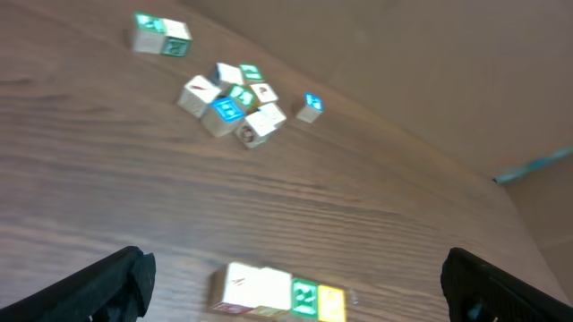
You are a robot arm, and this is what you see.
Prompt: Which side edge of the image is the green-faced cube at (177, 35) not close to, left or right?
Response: right

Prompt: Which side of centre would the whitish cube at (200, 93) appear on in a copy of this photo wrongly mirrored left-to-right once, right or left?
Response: right

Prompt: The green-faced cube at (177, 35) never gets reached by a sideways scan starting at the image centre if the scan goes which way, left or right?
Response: right

